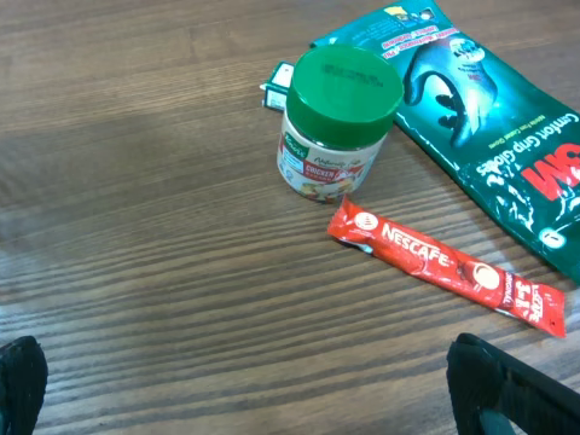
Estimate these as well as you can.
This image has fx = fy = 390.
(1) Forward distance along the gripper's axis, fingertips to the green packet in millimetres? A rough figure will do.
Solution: 206
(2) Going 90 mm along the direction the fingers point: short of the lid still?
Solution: yes
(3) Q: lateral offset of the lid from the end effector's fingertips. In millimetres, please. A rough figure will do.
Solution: 55 to the right
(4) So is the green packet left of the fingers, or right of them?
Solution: right
